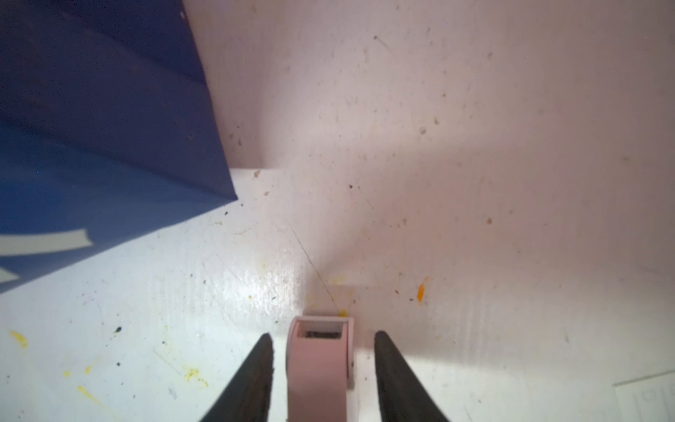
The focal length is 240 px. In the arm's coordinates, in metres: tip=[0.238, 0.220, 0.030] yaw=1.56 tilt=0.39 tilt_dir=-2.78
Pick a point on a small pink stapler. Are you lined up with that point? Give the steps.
Small pink stapler: at (317, 365)
Spot straight below the gripper: (327, 345)
Offset right in the image ≈ -0.002 m
Offset up in the image ≈ -0.001 m
Image right, in the arm's axes = (cos(yaw), sin(yaw)) = (cos(1.56), sin(1.56)) = (0.011, 1.000)
Image up, in the arm's axes = (-sin(yaw), cos(yaw)) = (-1.000, 0.011)
Move = offset right · image right + offset up · image up = -0.002 · (0.011, 1.000) + (-0.001) · (-1.000, 0.011) = (0.001, -0.002) m
Goal = tip + move = (0.238, 0.220) + (0.001, -0.002) = (0.239, 0.218) m
Length of the move = √(0.001² + (-0.002)²) = 0.002 m
Lined up (within 0.02 m)? 0.002 < 0.02, so yes
